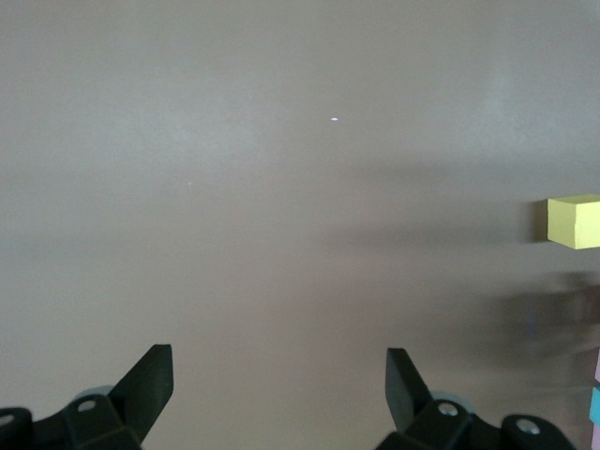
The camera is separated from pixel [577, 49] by 0.499 meters.
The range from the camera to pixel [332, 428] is 0.632 meters.
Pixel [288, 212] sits 0.553 meters from the camera.
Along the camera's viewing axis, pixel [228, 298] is 0.584 meters out.
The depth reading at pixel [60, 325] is 0.599 meters.
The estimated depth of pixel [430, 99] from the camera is 0.516 meters.
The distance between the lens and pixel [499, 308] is 0.581 meters.
